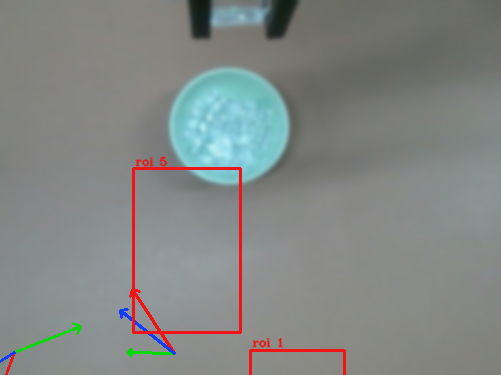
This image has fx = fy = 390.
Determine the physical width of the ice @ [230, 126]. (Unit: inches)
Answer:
3.7
